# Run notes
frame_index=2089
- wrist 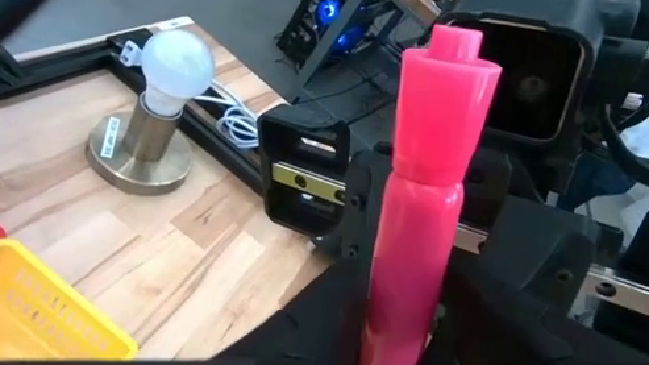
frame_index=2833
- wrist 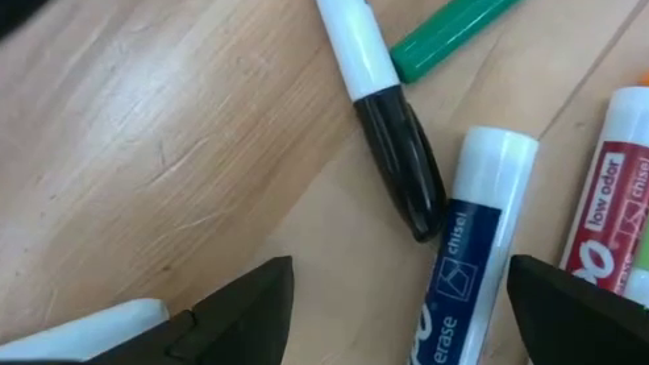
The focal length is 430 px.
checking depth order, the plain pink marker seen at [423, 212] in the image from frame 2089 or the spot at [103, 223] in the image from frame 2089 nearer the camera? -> The plain pink marker seen at [423, 212] in the image from frame 2089, it seems.
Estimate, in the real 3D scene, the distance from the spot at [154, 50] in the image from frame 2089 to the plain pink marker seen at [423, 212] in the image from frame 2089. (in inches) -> About 13.7 inches apart.
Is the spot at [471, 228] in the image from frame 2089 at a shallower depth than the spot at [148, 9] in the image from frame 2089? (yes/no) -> Yes.
